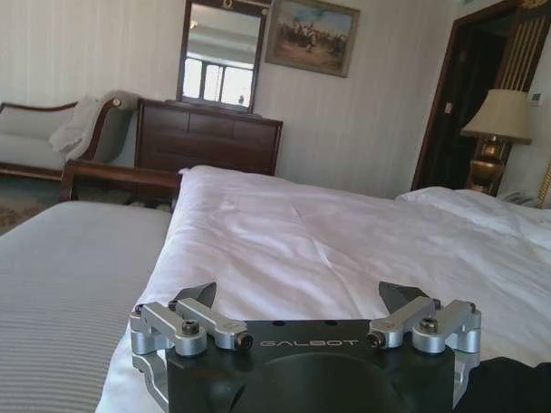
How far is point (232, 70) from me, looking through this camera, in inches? The depth is 126.8in.
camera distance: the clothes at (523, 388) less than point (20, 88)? Yep.
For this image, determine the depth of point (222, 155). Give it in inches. Around 116.7in.
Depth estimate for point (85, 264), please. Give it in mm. Around 893mm.
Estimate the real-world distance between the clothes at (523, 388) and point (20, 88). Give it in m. Around 3.838m, point to point.
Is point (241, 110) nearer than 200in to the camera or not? Yep.
